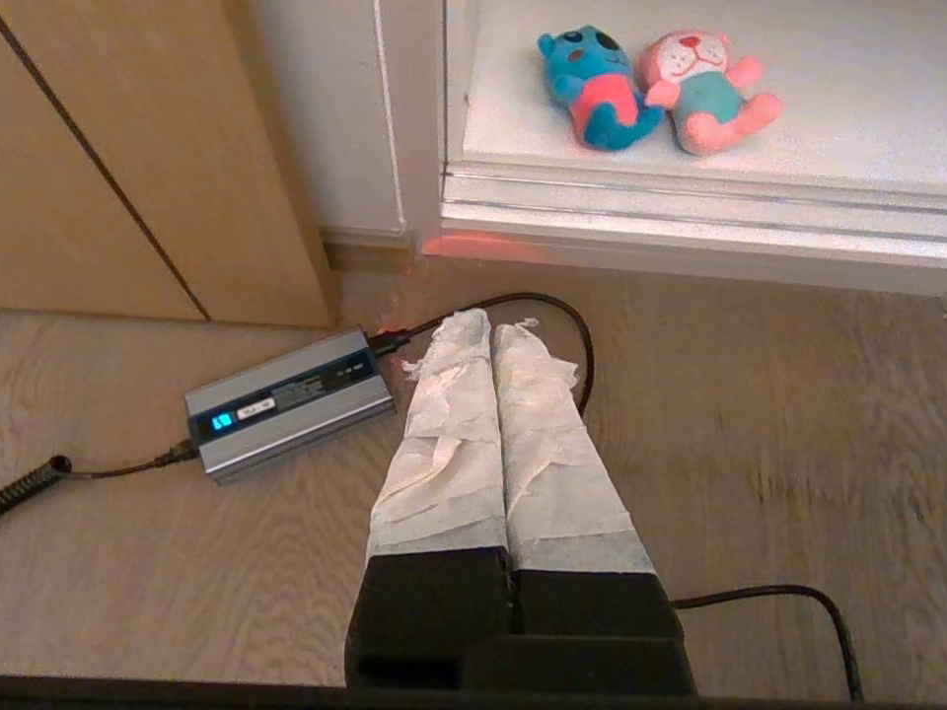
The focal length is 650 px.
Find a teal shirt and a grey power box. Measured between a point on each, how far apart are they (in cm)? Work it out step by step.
Teal shirt: at (709, 95), depth: about 76.6 cm
Grey power box: at (288, 402), depth: about 72.7 cm
Difference across the image: about 61.6 cm
Depth difference = 76.6 - 72.7 = 3.9 cm
Total distance = sqrt(difference across the image^2 + depth difference^2) = sqrt(61.6^2 + 3.9^2) = 61.7 cm
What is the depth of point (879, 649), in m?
0.65
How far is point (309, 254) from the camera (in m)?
0.67
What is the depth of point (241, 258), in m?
0.67
